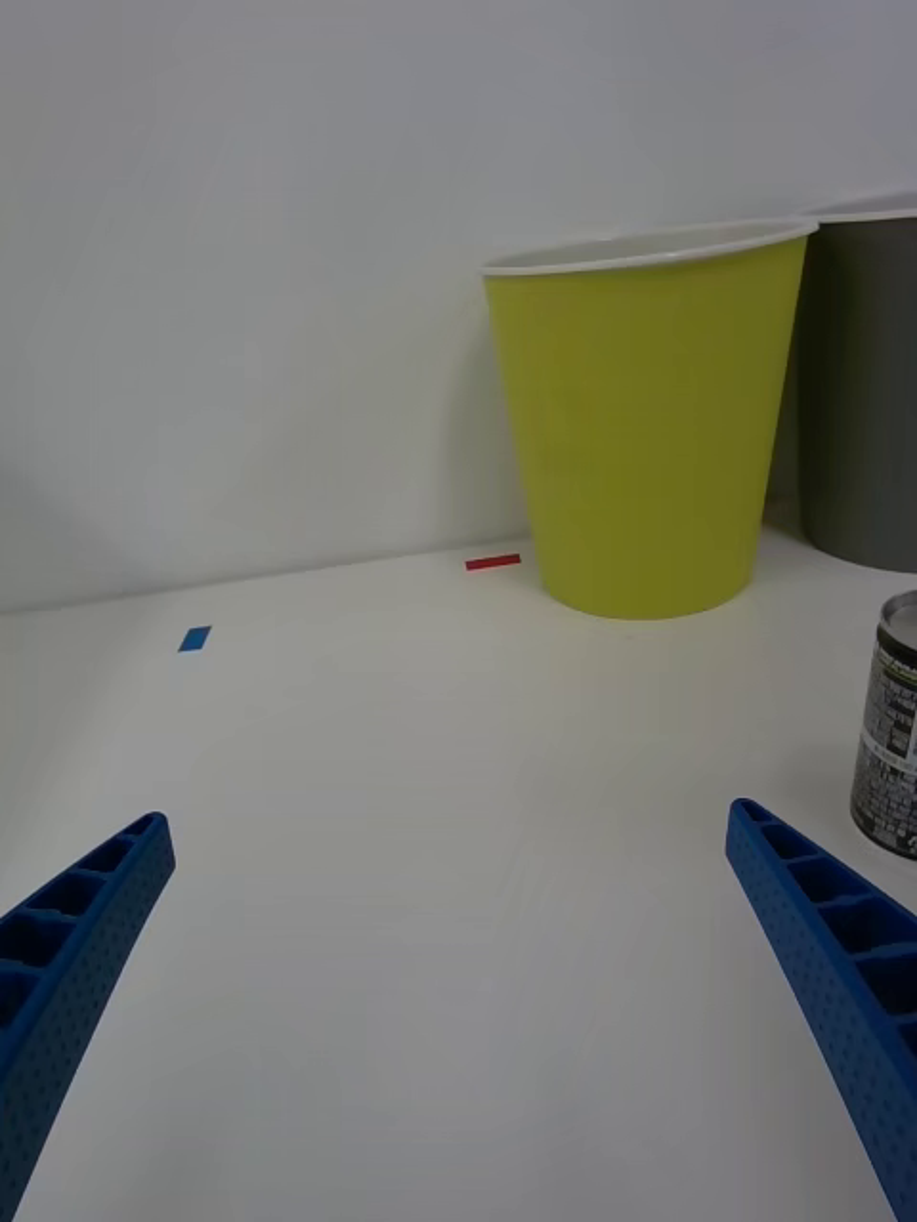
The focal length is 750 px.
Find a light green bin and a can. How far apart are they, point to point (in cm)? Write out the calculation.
Light green bin: pixel (648, 440), depth ≈ 44.4 cm
Can: pixel (889, 726), depth ≈ 29.0 cm
Offset across the image ≈ 15.7 cm
Depth offset = 44.4 - 29.0 = 15.4 cm
Distance = sqrt(offset across the image^2 + depth offset^2) = sqrt(15.7^2 + 15.4^2) = 22.0 cm
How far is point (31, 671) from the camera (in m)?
0.58
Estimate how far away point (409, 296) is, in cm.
56.9
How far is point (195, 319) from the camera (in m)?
0.57
